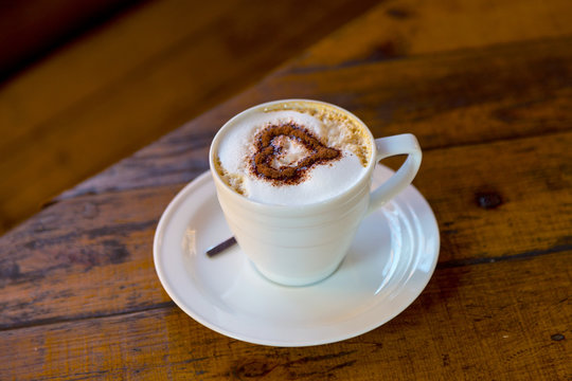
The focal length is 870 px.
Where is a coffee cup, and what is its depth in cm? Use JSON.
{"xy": [302, 184], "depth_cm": 43.0}
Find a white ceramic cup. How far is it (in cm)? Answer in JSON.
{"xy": [310, 224], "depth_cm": 42.7}
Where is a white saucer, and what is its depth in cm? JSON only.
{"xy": [296, 309], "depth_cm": 45.7}
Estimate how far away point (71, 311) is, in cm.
47.5
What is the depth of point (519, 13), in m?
0.65
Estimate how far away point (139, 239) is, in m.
0.51
